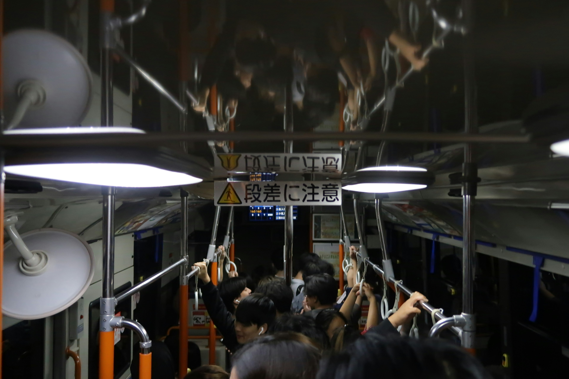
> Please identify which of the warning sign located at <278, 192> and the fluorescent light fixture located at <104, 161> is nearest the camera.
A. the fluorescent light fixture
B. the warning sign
A. the fluorescent light fixture
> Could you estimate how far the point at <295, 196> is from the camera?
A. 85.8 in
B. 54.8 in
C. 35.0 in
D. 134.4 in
A. 85.8 in
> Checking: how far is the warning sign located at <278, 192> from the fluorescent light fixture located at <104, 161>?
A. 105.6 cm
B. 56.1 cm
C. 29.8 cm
A. 105.6 cm
